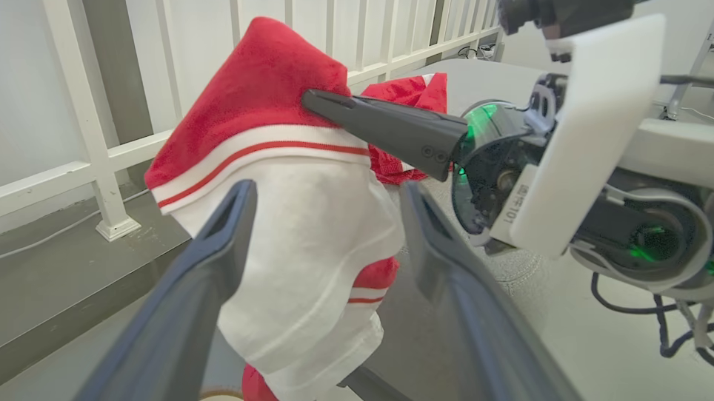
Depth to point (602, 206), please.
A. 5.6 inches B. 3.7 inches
A
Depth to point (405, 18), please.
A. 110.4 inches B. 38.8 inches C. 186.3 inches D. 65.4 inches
D
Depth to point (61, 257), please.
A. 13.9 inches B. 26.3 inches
B
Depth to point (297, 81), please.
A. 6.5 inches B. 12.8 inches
A
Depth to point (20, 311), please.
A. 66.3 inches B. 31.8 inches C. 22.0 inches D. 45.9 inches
C
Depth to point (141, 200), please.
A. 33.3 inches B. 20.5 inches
A
